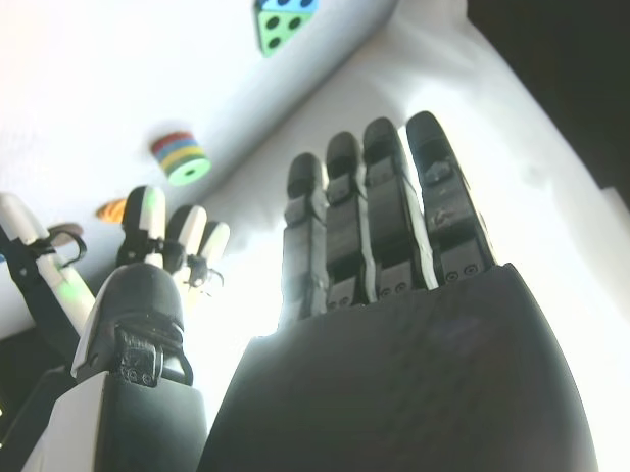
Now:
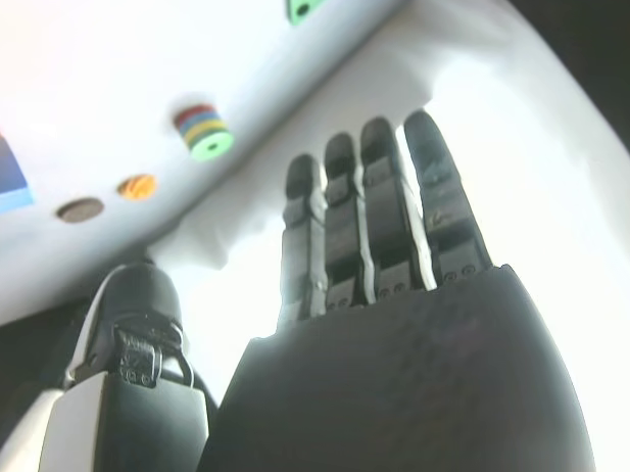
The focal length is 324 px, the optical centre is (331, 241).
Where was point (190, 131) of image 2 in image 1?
[167, 158]
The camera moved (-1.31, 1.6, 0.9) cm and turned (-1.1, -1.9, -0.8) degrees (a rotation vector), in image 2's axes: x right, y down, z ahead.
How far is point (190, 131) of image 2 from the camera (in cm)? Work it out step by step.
Same point in image 1: (167, 158)
Lens distortion: small
With the camera's turn undone = (167, 158) rotated by (1.1, 1.9, 0.8) degrees = (181, 151)
Parallax in y = 151 - 131 = 20 px
Pixels from centre = 151 - 241 = -90 px
Depth = (focal length · move down - pixels from centre · move ahead) / parallax = (324 · 1.6 - (-90) · 0.9) / 20 = (518.4 - (-81)) / 20 = 599.4 / 20 = 30.0 cm
